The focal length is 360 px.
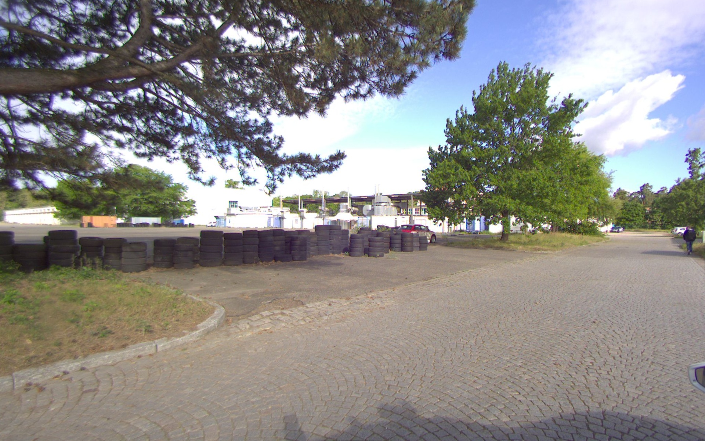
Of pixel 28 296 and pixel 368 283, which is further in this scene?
pixel 368 283

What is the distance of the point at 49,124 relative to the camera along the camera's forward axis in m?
7.41

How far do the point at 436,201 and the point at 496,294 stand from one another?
20993 mm

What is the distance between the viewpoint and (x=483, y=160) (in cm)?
2418

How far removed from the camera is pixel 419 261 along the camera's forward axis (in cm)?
1320

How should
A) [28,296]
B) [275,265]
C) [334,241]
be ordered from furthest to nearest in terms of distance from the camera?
[334,241]
[275,265]
[28,296]

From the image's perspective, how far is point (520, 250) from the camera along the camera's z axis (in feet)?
66.3

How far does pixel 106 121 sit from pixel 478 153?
19.4 metres

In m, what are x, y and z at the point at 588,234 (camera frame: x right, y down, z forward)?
(24.37, 1.16, 37.72)

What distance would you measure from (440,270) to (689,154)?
71431mm

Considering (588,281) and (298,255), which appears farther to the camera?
(298,255)

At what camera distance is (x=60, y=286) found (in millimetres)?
5790

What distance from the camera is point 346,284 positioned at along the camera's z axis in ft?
27.5

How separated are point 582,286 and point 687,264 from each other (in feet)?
27.5

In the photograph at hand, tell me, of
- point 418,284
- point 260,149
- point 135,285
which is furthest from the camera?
point 260,149

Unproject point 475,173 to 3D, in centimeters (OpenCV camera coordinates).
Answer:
(859, -339, 2580)

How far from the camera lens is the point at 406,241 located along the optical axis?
20.0 meters

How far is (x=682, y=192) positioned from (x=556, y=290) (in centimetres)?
6860

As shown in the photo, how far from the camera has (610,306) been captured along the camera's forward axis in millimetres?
6529

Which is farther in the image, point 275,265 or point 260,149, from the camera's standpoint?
point 275,265

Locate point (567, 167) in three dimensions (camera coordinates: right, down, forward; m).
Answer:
(13.34, -3.37, 22.71)

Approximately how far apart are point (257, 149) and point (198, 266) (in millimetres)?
4326

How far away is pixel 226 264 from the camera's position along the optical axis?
40.5ft
